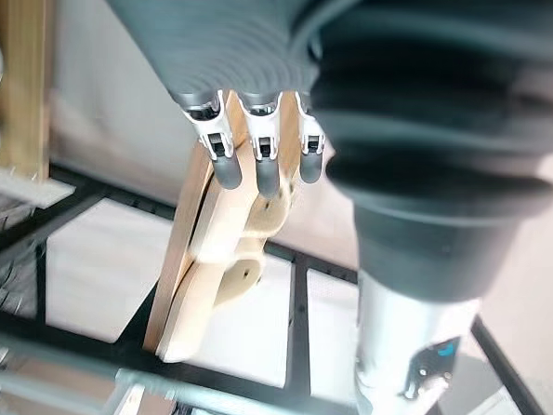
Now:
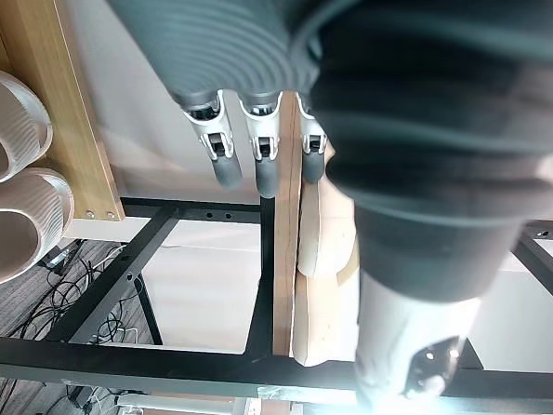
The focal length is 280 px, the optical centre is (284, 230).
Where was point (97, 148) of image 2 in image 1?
[41, 108]
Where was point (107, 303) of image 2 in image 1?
out of view
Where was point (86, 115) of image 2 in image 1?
[42, 77]
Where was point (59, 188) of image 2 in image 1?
out of view
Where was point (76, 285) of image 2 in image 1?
out of view
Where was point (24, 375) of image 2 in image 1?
out of view
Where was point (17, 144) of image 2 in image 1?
out of view
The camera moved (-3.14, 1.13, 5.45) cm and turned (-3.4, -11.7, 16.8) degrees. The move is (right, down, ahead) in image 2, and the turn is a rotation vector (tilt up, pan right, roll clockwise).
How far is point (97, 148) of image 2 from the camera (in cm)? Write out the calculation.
In image 1: (41, 108)
Lens distortion: small
Without the rotation = (41, 108) rotated by (3.4, 11.7, -16.8) degrees = (101, 166)
Parallax in y = 166 − 148 = 18 px
Pixels from centre = 166 − 230 = -64 px
Depth = (focal length × move down − pixels from centre × move ahead) ÷ parallax = (280 × 1.13 − (-64) × 5.45) ÷ 18 = (316.4 − (-348.8)) ÷ 18 = 665.2 ÷ 18 = 37.0 cm
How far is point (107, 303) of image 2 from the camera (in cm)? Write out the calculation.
In image 1: out of view, so can't triangulate
Depth ≈ 28.0 cm
